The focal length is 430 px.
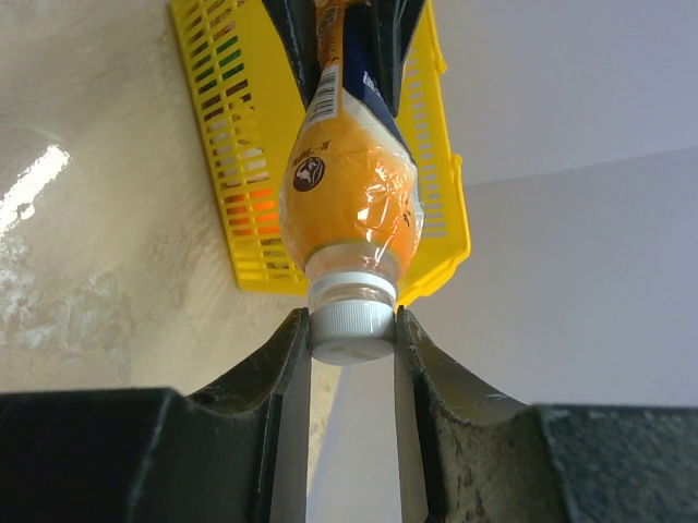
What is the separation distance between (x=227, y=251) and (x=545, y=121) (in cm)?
59.0

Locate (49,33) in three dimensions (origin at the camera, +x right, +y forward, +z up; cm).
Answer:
(-29.4, 40.5, 22.5)

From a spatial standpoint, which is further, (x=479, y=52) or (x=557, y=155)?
(x=557, y=155)

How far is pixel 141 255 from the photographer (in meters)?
0.47

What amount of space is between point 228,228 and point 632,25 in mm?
634

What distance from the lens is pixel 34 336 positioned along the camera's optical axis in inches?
14.72

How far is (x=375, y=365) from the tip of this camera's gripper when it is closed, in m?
0.64

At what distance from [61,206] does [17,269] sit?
0.231 ft

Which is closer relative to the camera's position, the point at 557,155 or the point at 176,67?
the point at 176,67

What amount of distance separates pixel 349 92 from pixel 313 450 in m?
0.64

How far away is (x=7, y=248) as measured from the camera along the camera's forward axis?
363mm

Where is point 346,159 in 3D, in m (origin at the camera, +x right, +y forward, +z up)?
(-0.004, 0.150, 0.038)

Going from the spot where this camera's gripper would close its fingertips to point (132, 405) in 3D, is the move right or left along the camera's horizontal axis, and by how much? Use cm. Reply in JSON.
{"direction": "left", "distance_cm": 1.6}

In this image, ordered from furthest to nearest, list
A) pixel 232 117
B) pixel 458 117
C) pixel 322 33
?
pixel 458 117, pixel 232 117, pixel 322 33

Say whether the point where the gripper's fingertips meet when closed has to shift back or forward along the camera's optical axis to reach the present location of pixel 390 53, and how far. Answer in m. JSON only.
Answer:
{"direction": "forward", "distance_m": 0.040}

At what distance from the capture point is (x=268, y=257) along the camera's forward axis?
0.52 m

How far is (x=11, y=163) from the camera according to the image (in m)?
0.37

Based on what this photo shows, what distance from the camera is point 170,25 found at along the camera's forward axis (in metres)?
0.52

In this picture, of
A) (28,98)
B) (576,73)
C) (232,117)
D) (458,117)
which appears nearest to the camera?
(28,98)

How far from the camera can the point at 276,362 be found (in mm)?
96

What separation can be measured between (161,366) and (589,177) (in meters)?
0.77

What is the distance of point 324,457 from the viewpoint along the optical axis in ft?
2.31

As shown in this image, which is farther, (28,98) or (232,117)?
(232,117)

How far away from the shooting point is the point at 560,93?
2.325 feet

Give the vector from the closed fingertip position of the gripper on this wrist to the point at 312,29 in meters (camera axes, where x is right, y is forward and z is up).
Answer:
(-0.020, 0.049, 0.129)

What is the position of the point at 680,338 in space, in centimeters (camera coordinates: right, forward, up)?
(42.8, 56.3, -9.3)

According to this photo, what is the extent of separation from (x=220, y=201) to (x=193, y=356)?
19.7 cm
